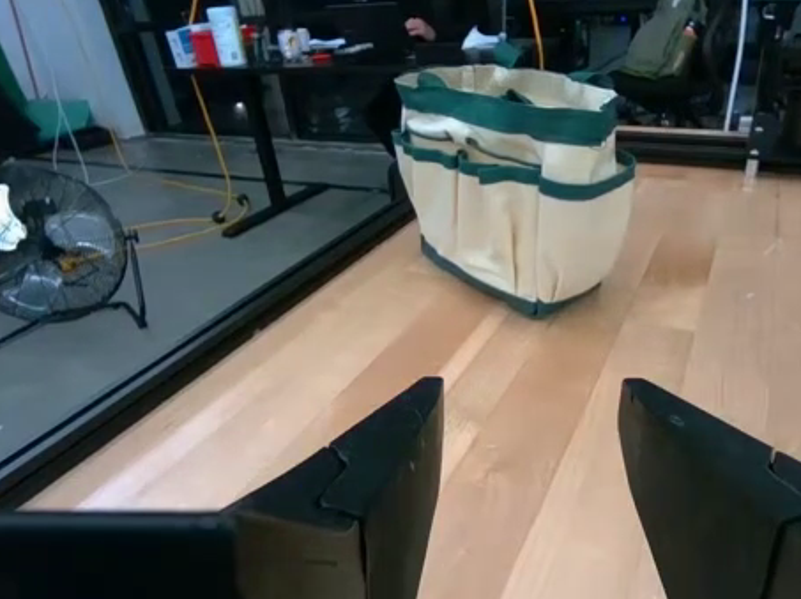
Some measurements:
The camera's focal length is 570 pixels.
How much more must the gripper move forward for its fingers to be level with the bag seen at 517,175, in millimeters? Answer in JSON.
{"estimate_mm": 267}
